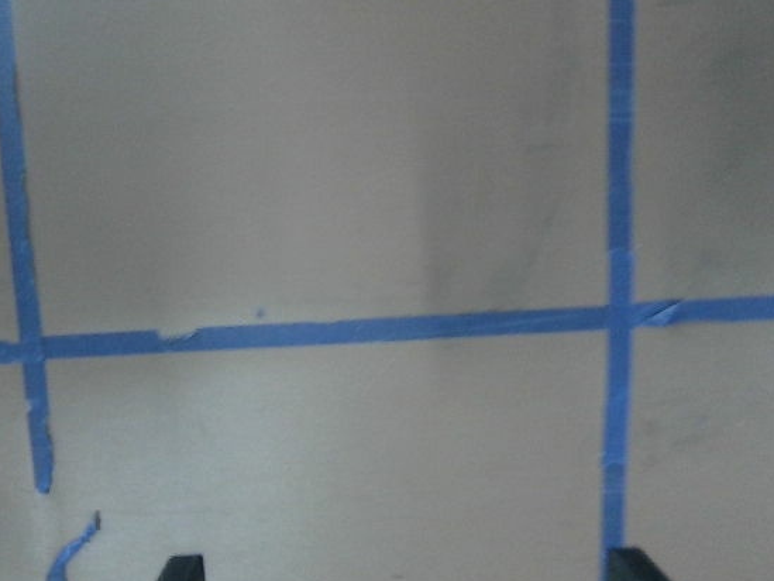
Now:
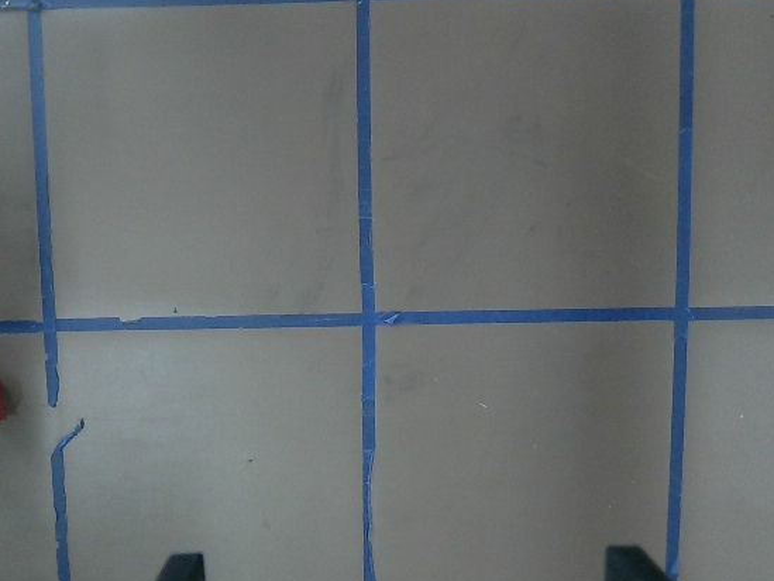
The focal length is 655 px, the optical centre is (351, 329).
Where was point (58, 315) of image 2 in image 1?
[47, 329]
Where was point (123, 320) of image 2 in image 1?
[165, 336]
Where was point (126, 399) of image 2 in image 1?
[175, 477]
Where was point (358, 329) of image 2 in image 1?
[600, 335]
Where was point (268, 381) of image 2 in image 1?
[432, 436]
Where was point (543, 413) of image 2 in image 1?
out of view
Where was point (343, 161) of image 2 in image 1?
[572, 17]
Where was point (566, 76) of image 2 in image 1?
out of view
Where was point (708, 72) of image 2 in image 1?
out of view
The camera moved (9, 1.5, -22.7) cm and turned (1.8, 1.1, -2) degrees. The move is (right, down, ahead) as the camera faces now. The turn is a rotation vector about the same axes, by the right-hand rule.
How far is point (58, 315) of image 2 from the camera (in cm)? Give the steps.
In image 1: (47, 329)
Lens distortion: small
Corrected for the turn = (47, 329) rotated by (-1.8, -1.1, 2) degrees = (31, 339)
Shift in x = 31 - 58 = -27 px
Pixels from centre = 31 - 351 = -320 px
Depth = (focal length * move right - pixels from centre * move ahead) / shift = (655 * 9 - (-320) * (-22.7)) / (-27) = (5895 - 7264) / (-27) = -1369 / (-27) = 50.7 cm
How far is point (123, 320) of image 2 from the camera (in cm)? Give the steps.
In image 1: (165, 336)
Lens distortion: small
Corrected for the turn = (165, 336) rotated by (-1.8, -1.1, 2) degrees = (151, 350)
Shift in y = 350 - 320 = 30 px
Pixels from centre = 350 - 329 = 21 px
Depth = (focal length * move down - pixels from centre * move ahead) / shift = (655 * 1.5 - 21 * (-22.7)) / 30 = (982.5 - (-476.7)) / 30 = 1459.2 / 30 = 48.6 cm
